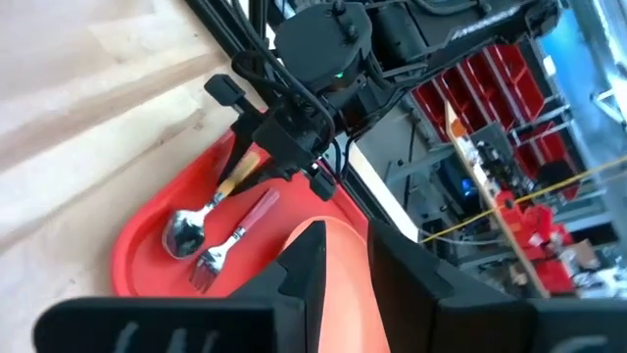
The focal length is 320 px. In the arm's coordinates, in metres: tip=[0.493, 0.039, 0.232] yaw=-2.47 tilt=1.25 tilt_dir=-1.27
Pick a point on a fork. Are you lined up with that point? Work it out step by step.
Fork: at (210, 264)
Spot straight below the gripper: (91, 347)
Gap right in the image ≈ 0.067 m
Gap up in the image ≈ 0.085 m
Image right, in the arm's axes = (cos(yaw), sin(yaw)) = (cos(-2.47), sin(-2.47)) = (-0.783, -0.622)
Image up, in the arm's axes = (-sin(yaw), cos(yaw)) = (0.622, -0.783)
Move = gap right × image right + gap up × image up = 0.067 × (-0.783, -0.622) + 0.085 × (0.622, -0.783) = (0.000, -0.108) m
Goal = tip + move = (0.493, 0.039) + (0.000, -0.108) = (0.493, -0.069) m
Distance to move = √(0.000² + (-0.108)²) = 0.108 m
Lined up (within 0.02 m)? 0.108 ≥ 0.02, so no
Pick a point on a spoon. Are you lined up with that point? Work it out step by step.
Spoon: at (183, 231)
Spot straight below the gripper: (91, 347)
Gap right in the image ≈ 0.029 m
Gap up in the image ≈ 0.101 m
Image right, in the arm's axes = (cos(yaw), sin(yaw)) = (cos(-2.47), sin(-2.47)) = (-0.783, -0.622)
Image up, in the arm's axes = (-sin(yaw), cos(yaw)) = (0.622, -0.783)
Move = gap right × image right + gap up × image up = 0.029 × (-0.783, -0.622) + 0.101 × (0.622, -0.783) = (0.040, -0.097) m
Goal = tip + move = (0.493, 0.039) + (0.040, -0.097) = (0.533, -0.058) m
Distance to move = √(0.040² + (-0.097)²) = 0.105 m
Lined up (within 0.02 m)? 0.105 ≥ 0.02, so no
